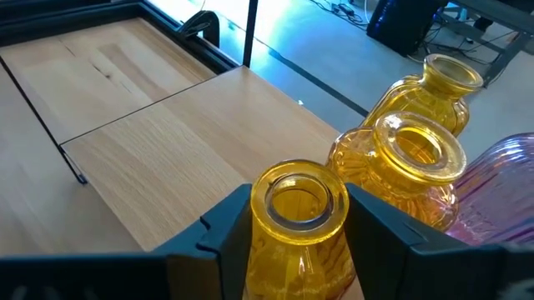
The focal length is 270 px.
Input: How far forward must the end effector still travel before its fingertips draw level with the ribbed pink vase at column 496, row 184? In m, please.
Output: 0.040 m
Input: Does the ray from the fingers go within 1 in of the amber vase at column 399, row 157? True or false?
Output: False
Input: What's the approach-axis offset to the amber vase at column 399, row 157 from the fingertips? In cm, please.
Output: 1.9 cm
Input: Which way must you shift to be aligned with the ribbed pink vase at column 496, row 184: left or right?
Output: Right
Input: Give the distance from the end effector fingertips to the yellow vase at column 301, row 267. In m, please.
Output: 0.028 m
